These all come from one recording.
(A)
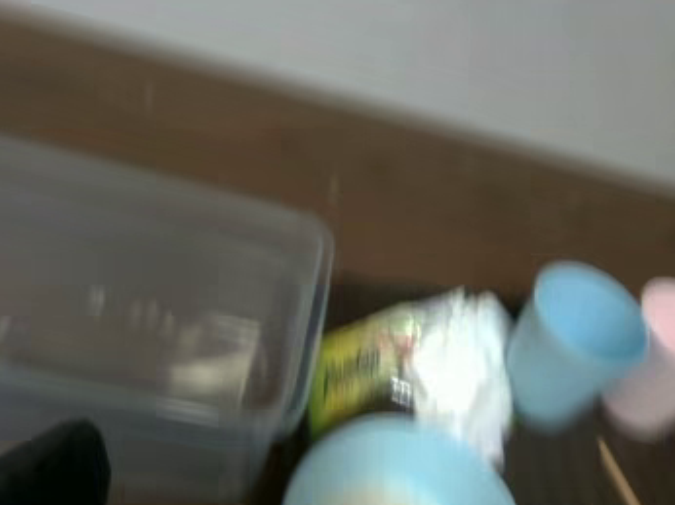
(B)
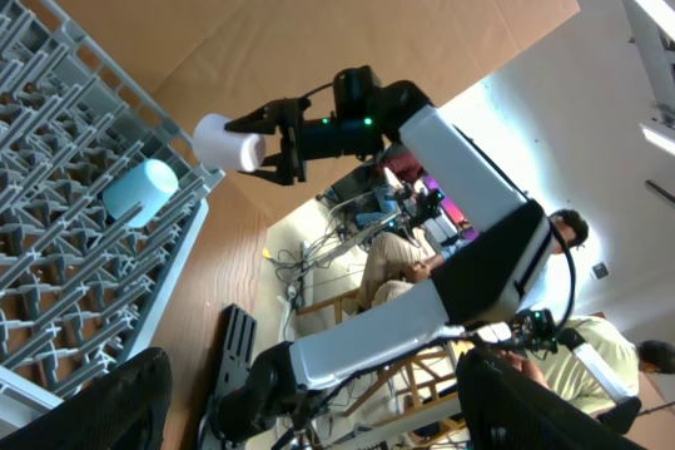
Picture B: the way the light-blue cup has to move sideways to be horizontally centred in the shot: right.
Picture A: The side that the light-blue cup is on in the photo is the right.
